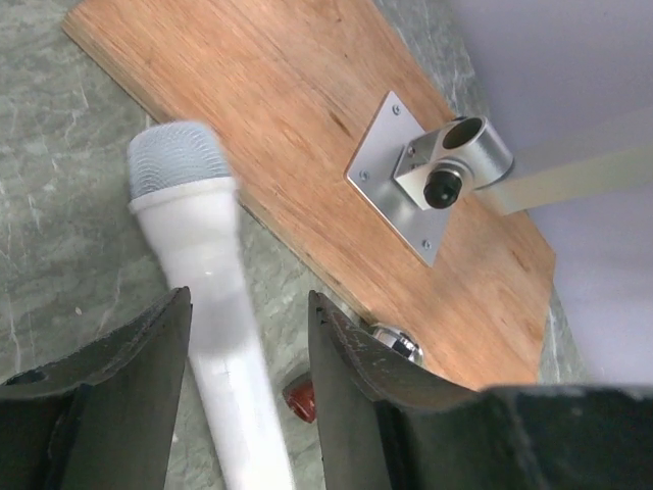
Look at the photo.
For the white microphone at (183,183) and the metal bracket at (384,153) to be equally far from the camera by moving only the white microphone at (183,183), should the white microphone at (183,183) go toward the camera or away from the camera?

Away from the camera.

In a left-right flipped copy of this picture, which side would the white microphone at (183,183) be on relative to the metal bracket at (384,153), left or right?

Right.

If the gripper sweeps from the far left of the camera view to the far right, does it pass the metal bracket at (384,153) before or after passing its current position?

After.

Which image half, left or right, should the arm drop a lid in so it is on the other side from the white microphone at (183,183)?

Right.

